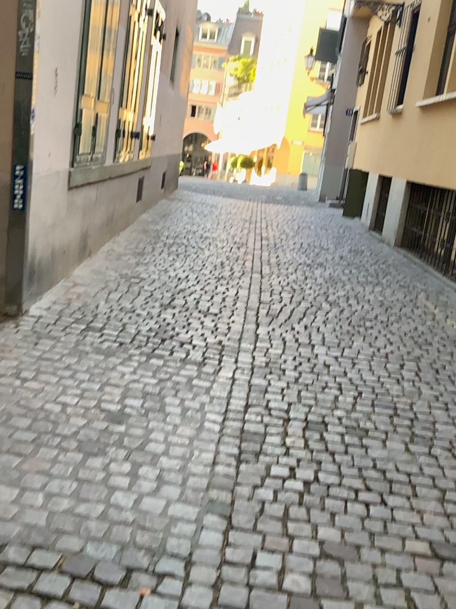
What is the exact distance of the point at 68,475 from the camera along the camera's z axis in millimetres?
2512

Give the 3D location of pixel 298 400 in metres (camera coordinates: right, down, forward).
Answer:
(0.36, 0.49, 3.54)

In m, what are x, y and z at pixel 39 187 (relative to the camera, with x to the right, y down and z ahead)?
(-1.20, -0.75, 4.36)

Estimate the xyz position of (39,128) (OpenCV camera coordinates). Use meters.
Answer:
(-1.16, -1.08, 4.21)

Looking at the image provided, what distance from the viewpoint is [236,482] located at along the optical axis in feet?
8.70

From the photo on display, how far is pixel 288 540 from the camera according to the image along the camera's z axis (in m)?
2.31

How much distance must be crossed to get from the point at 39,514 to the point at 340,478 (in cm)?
117

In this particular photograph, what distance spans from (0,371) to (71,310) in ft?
4.01

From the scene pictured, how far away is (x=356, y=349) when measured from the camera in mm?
4506

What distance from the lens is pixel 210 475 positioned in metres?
2.67

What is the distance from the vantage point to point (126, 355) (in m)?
3.88

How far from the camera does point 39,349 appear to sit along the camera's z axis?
373cm

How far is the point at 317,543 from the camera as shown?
231 centimetres

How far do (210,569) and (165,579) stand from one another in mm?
150

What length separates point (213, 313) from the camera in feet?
16.2
